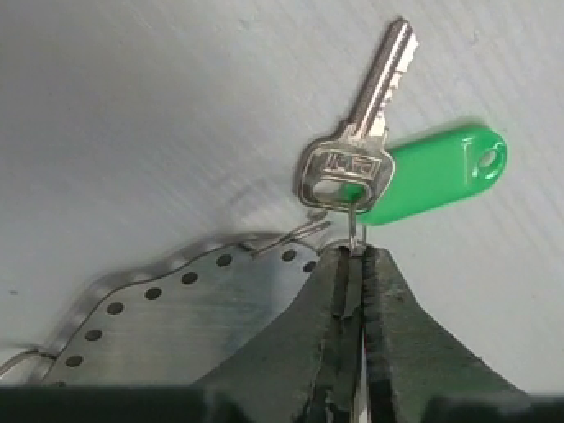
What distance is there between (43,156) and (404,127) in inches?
3.40

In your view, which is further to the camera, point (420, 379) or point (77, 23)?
point (77, 23)

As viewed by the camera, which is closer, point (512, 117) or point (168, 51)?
point (168, 51)

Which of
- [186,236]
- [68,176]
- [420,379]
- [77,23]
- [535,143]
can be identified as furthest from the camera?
[535,143]

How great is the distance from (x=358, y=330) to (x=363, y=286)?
0.062ft

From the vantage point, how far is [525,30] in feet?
0.57

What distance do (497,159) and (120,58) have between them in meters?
0.11

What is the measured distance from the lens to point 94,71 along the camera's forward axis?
147 mm

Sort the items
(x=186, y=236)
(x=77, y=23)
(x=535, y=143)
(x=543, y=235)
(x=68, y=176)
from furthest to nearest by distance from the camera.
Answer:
(x=543, y=235), (x=535, y=143), (x=186, y=236), (x=68, y=176), (x=77, y=23)

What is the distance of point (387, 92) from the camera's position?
17.4 cm

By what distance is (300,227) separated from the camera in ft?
0.63

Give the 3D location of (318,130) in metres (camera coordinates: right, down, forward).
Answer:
(0.009, -0.020, 0.175)

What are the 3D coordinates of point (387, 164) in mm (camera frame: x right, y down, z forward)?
(28, -12, 185)

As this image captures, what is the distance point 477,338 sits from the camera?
0.26 meters

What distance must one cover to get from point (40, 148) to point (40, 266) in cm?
3.3

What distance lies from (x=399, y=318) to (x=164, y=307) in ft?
0.34

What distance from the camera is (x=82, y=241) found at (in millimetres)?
173

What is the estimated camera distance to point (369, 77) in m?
0.17

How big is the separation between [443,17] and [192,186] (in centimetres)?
7.2

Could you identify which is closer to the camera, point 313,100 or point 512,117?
point 313,100

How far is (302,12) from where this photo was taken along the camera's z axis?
15.3 centimetres

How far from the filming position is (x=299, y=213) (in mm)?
189

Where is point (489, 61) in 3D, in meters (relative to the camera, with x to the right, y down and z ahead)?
(0.054, -0.039, 0.178)
